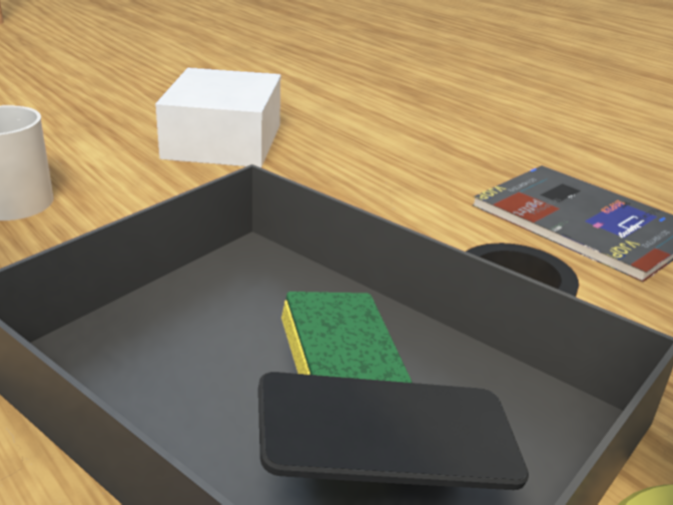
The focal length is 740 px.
Could you work out the distance between the book @ (592, 220) and the sponge @ (341, 337)?

40.2 cm.

How far into the scene is the sponge @ (341, 337), counting from the camera?

48.9 cm.

Checking: how far is the phone @ (386, 432) from point (332, 101)?

75.2 cm.

Determine the distance from the box @ (219, 117) to point (95, 259).

31.3 cm.

Camera distance of point (627, 75)?

127.1 cm.

Depth estimate for the box @ (219, 117), please.

85.1 cm.

